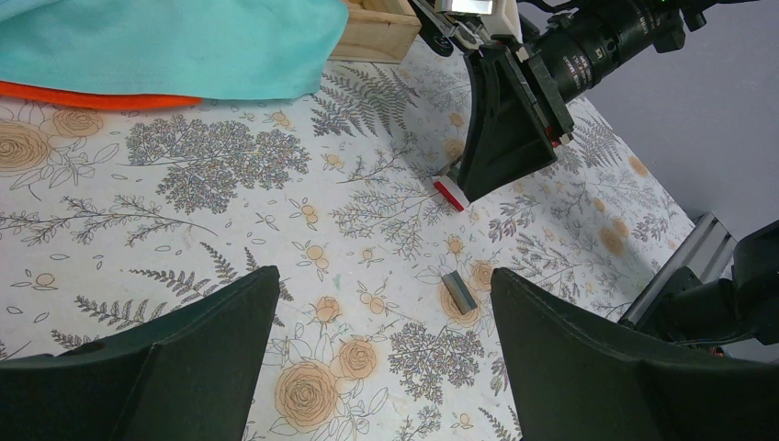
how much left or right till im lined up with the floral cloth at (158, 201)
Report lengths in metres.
Left by 0.153 m
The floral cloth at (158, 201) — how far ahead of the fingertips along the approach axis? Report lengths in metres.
0.098 m
